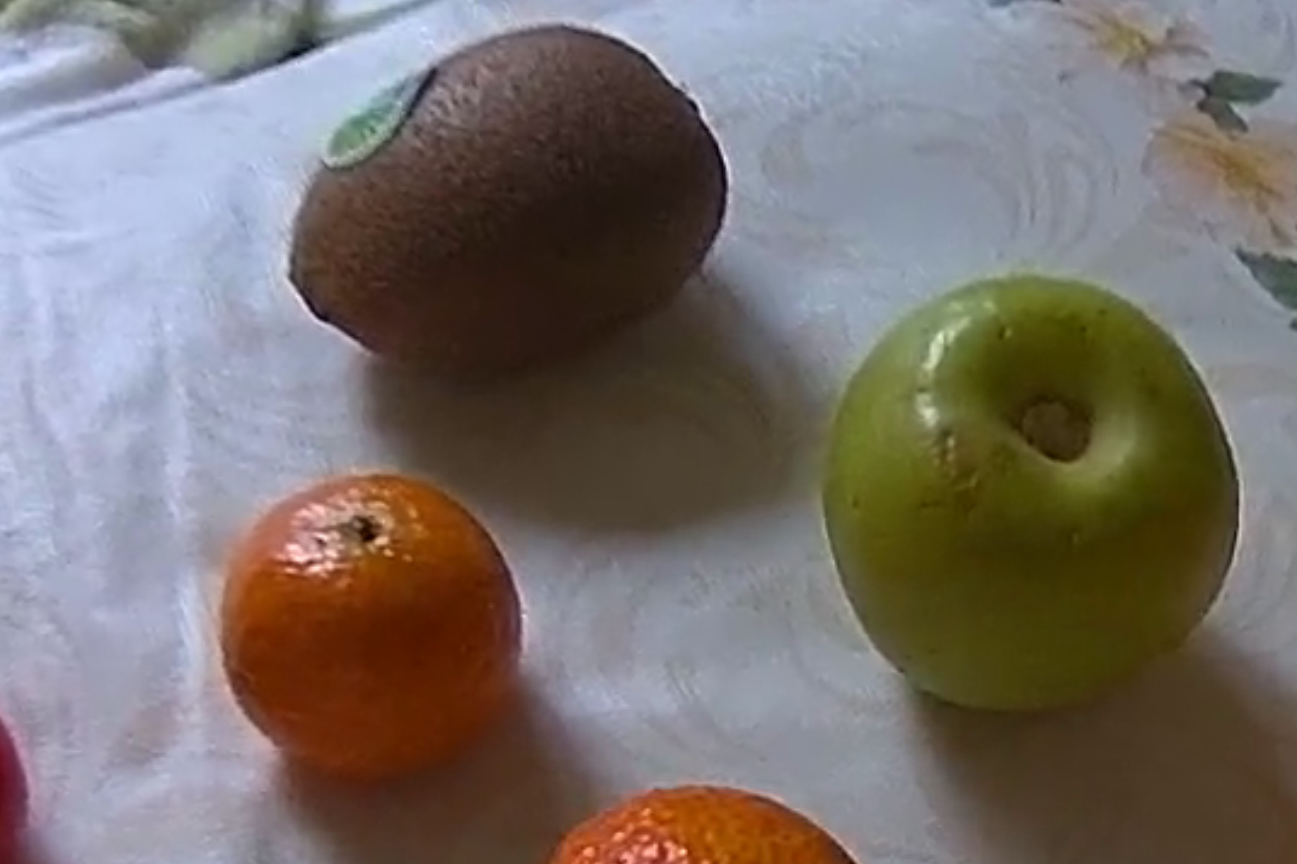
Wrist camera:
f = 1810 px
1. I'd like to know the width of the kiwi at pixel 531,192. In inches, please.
2.4
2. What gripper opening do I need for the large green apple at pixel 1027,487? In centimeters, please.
4.9
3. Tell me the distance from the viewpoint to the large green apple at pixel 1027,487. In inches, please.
7.9
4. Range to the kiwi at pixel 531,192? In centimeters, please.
24.2
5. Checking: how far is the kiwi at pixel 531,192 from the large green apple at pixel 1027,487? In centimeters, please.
8.6
